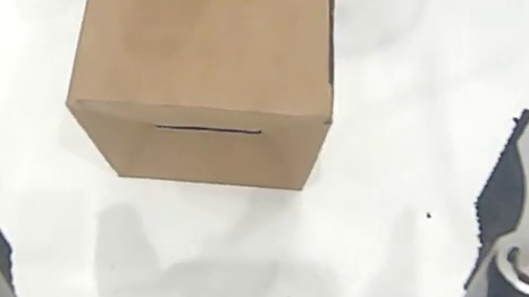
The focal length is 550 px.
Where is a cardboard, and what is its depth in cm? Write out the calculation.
Position in the image: (202, 61)
Edge pixels: (84, 12), (332, 34)
Span in the image = sqrt((332 - 84)**2 + (34 - 12)**2) = 249 px
True span ~ 7.9 cm
Depth = focal length * true span / span in the image = 550 * 7.9 / 249 = 17.4 cm
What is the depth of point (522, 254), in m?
0.083
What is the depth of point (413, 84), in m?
0.259
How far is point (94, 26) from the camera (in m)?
0.172
